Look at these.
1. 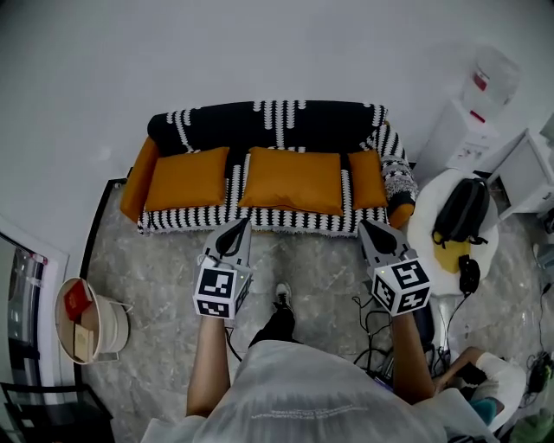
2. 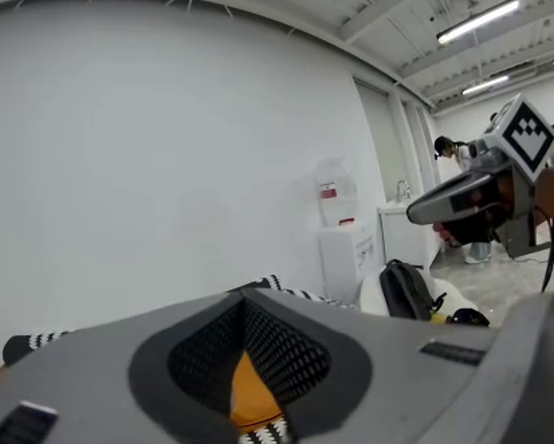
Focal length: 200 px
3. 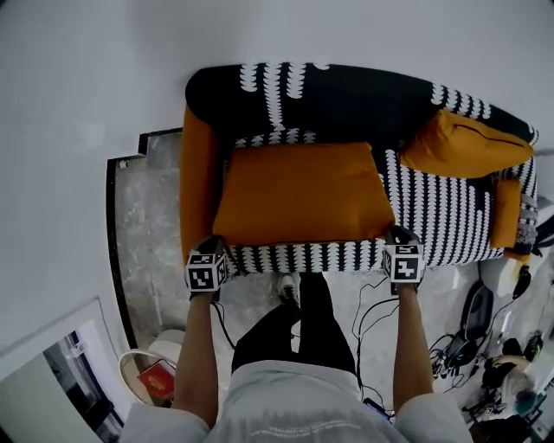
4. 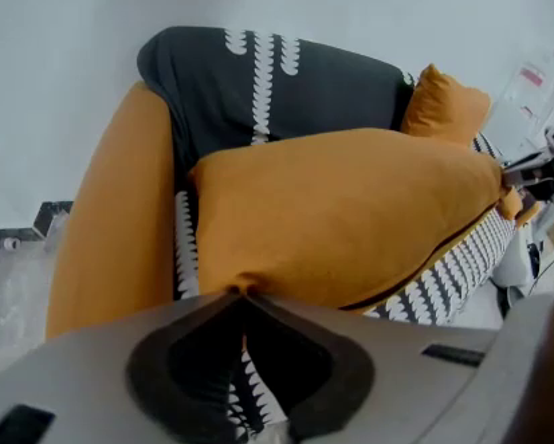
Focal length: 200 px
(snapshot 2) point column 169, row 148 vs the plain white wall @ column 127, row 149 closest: The plain white wall @ column 127, row 149.
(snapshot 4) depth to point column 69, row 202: 49.0 centimetres.
